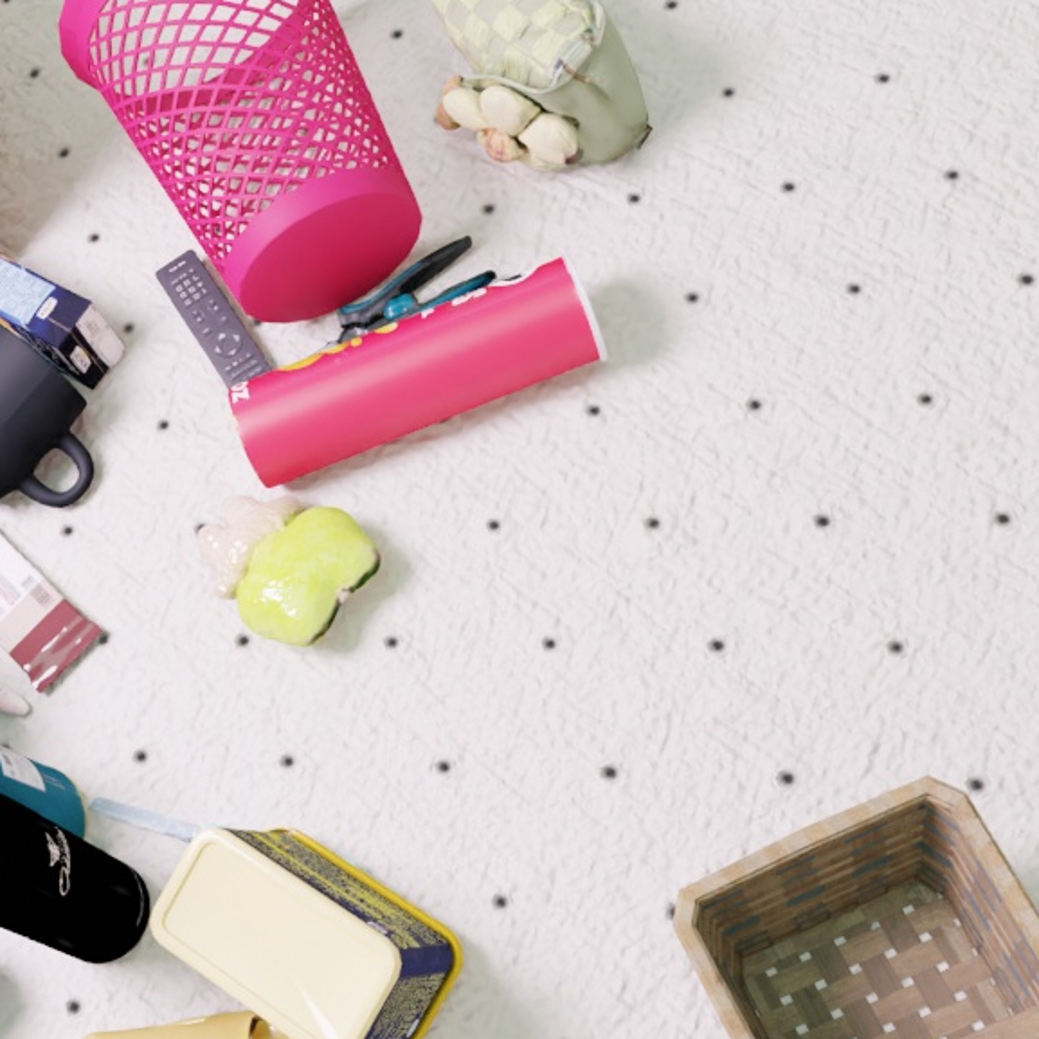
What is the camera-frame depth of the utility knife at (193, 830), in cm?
95.5
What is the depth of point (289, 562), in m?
0.971
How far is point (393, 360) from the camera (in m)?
0.966
